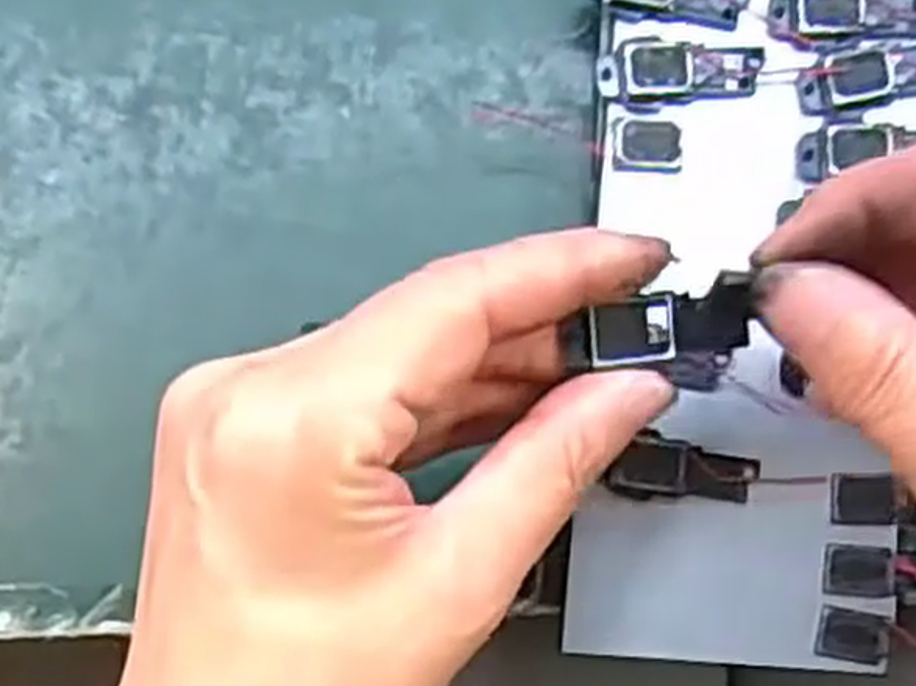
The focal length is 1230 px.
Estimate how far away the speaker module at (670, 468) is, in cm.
29.8
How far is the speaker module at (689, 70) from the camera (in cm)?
29.5
